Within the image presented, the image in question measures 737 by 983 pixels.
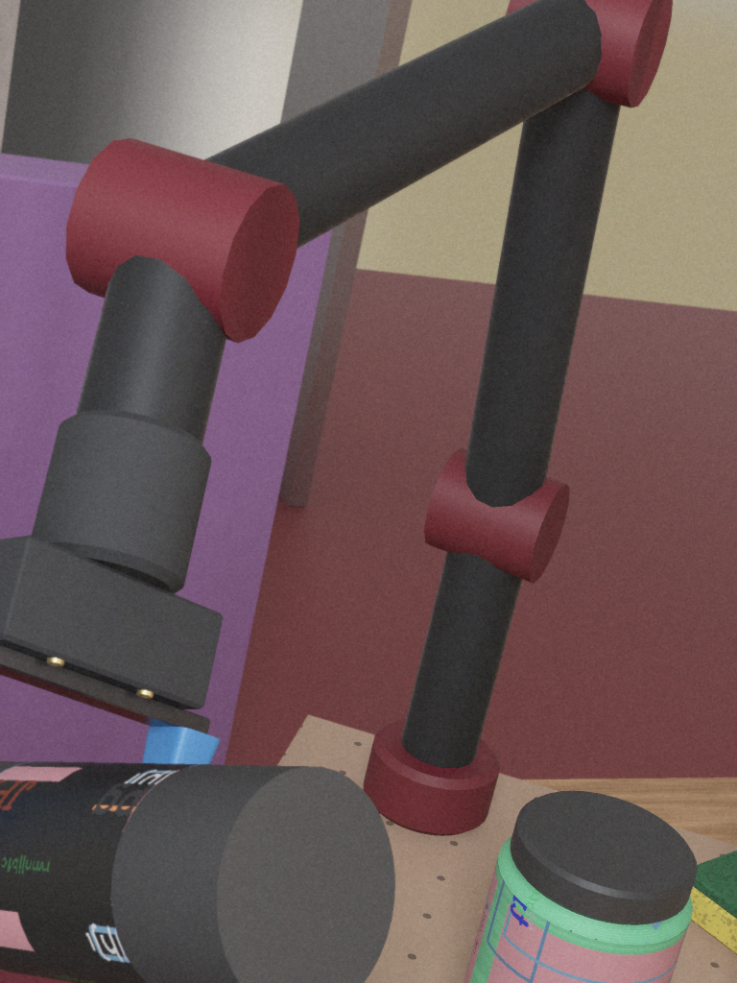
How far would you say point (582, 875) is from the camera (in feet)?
2.13

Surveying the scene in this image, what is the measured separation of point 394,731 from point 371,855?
19.42 inches

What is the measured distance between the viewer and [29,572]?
49.1cm

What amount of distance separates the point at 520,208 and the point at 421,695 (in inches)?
10.58

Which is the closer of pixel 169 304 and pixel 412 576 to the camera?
pixel 169 304

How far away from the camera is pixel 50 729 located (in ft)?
7.09

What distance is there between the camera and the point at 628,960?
65.3cm

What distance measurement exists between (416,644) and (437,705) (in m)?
2.21

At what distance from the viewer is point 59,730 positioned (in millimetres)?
2166

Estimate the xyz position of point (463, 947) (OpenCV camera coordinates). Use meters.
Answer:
(0.045, 0.217, 0.821)

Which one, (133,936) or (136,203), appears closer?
(133,936)

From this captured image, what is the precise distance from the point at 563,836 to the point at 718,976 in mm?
218

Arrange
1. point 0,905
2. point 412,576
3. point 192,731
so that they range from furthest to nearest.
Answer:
point 412,576 → point 192,731 → point 0,905

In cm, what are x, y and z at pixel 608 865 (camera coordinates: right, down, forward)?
(9.2, 14.3, 66.0)

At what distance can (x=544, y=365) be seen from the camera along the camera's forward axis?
80.3cm

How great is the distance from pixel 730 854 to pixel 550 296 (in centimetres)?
32.2

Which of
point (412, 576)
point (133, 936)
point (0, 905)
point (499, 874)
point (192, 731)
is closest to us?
point (133, 936)

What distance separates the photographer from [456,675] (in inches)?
34.77

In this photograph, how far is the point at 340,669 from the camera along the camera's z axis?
9.659ft

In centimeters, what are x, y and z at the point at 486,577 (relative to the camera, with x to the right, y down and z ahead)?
(5.9, 4.3, 86.3)

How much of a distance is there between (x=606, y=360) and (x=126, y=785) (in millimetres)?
4761

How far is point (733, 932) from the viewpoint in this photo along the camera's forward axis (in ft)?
2.82
